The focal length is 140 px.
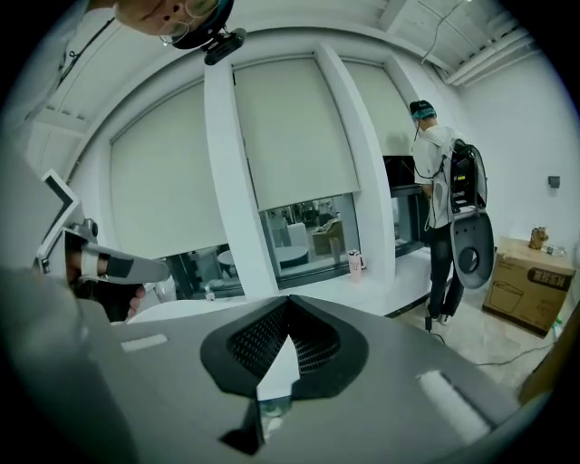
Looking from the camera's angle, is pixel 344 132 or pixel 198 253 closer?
pixel 344 132

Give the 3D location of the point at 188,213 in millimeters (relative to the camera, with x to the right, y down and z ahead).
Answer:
(-833, -145, 965)

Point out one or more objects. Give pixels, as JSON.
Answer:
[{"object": "windows", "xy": [405, 218]}]

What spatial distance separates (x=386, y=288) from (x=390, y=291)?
0.161 ft

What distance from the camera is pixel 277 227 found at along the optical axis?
1407 mm

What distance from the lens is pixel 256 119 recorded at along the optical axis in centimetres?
88.5

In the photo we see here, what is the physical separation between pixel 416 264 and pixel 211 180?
1915mm

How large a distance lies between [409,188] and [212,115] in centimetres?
187.4

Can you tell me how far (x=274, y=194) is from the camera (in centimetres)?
97.0

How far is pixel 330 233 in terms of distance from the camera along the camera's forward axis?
140.6 cm

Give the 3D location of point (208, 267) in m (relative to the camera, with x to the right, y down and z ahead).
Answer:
(-0.904, 0.406, 1.370)

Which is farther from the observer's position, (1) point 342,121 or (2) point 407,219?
(2) point 407,219

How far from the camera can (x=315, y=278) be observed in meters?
1.213

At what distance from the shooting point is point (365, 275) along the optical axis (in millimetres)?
1107

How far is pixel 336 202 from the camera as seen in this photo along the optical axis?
1330 mm

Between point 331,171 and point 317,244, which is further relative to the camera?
point 317,244

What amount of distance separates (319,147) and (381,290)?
118.7 cm

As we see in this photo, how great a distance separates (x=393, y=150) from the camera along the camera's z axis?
96.2cm
